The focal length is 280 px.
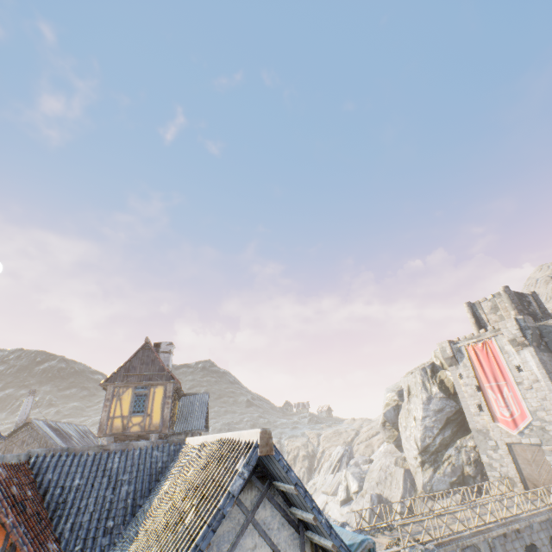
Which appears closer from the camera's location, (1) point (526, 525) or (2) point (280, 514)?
(2) point (280, 514)

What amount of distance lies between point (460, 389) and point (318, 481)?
35.4m

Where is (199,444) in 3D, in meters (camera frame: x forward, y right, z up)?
(7.38, -2.04, -4.51)

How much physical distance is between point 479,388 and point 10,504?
36927 millimetres

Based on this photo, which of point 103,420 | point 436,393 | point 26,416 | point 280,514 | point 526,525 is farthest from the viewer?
point 436,393

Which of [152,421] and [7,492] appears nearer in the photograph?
[7,492]

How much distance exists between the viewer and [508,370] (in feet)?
90.4

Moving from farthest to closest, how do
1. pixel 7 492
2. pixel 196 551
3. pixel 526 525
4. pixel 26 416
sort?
pixel 26 416, pixel 526 525, pixel 7 492, pixel 196 551

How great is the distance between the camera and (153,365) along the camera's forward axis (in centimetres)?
1962

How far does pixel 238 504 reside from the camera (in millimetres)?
4102

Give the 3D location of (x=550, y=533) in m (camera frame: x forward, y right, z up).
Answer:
(19.88, 19.78, -18.54)

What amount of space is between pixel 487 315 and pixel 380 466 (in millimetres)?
26943

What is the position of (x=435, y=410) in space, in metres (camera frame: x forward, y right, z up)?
(34.38, 19.93, -16.70)

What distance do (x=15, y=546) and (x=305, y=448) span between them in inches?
2931

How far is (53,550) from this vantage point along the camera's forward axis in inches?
244

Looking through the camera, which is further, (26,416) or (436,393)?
(436,393)

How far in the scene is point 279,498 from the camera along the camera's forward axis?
14.3 ft

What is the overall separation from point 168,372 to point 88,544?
1320 centimetres

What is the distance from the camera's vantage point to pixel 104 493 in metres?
7.86

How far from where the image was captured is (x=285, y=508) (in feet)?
14.2

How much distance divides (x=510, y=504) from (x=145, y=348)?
31.7 meters

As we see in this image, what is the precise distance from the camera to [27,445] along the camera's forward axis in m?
23.1

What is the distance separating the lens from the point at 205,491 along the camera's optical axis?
13.6 feet
